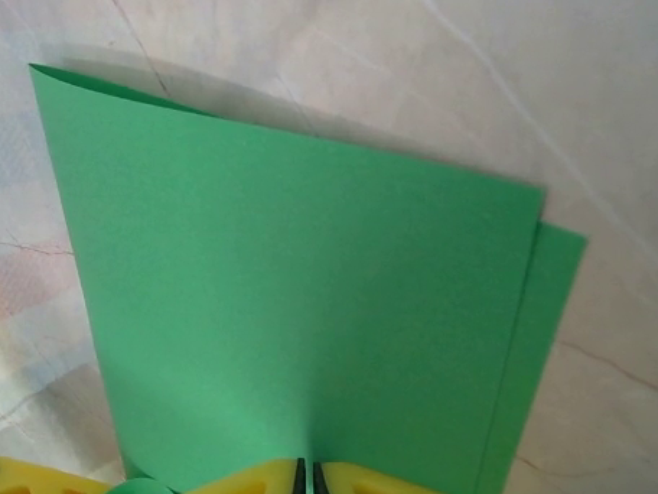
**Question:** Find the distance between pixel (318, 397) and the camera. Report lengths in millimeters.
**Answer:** Approx. 83mm.

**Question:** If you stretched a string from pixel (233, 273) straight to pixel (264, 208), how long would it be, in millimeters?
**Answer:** Approx. 14mm.

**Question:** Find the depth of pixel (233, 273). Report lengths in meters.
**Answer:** Approx. 0.084m.

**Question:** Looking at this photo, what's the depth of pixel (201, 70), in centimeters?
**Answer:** Approx. 7.6cm.

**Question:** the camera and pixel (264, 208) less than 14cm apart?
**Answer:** Yes.

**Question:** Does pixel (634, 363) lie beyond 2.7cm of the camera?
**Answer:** Yes.

